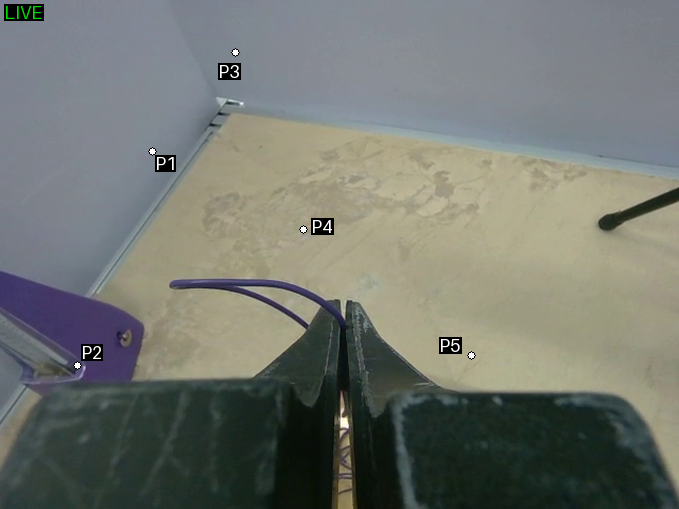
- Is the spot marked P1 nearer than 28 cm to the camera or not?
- No
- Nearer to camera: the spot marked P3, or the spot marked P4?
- The spot marked P4.
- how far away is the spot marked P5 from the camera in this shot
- The spot marked P5 sits about 44.4 cm away.
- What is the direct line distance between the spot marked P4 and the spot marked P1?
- Around 30.7 cm, point to point.
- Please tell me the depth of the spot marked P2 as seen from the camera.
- Roughly 43.8 cm from the viewpoint.
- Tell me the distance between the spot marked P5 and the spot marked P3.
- Roughly 57.9 cm in a straight line.
